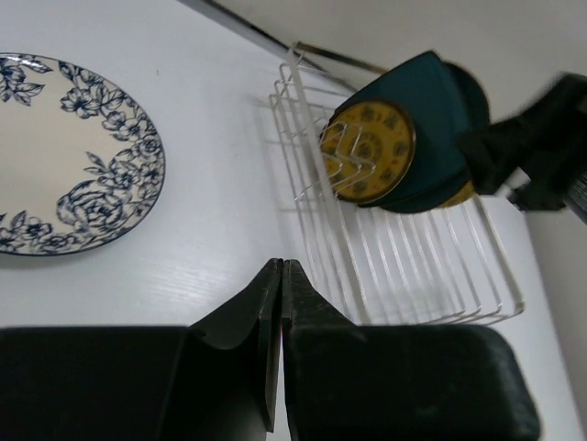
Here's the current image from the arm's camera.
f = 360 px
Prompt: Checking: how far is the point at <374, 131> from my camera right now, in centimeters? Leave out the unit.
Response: 49.1

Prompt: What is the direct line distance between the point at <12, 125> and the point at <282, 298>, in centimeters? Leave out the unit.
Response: 37.5

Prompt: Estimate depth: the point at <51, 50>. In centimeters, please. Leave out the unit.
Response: 39.5

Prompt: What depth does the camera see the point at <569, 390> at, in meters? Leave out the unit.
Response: 0.694

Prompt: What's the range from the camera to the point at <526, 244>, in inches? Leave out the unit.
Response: 32.8

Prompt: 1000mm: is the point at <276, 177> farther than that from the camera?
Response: no

